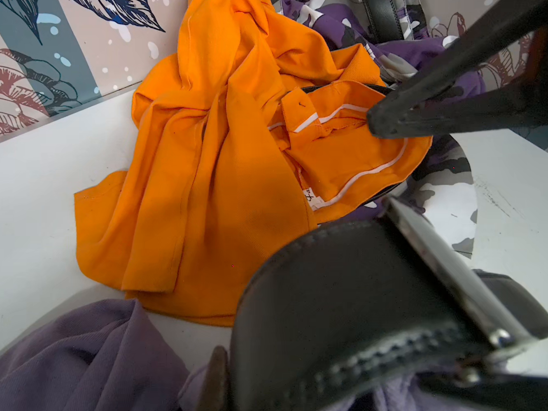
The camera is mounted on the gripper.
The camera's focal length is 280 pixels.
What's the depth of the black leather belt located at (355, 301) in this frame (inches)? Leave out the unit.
2.4
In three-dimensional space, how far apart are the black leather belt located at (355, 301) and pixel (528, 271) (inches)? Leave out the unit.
16.7
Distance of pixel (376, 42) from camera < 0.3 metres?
no
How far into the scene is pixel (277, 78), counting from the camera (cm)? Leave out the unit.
39.0
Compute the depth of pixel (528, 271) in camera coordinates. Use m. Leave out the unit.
0.375
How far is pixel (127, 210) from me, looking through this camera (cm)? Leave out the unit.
28.7
